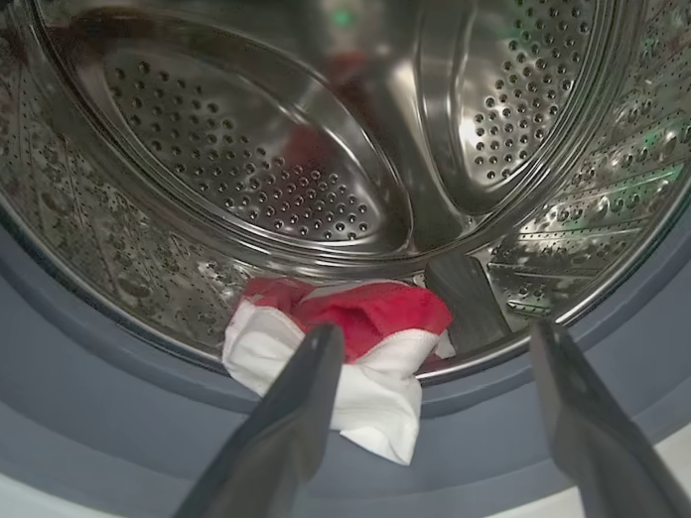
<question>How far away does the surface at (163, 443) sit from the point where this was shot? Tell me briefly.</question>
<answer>The surface at (163, 443) has a depth from the camera of 23.8 centimetres.</answer>
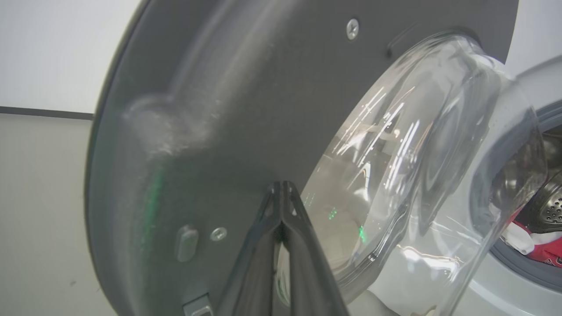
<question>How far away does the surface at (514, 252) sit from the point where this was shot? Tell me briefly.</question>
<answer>The surface at (514, 252) has a depth from the camera of 38.5 centimetres.</answer>
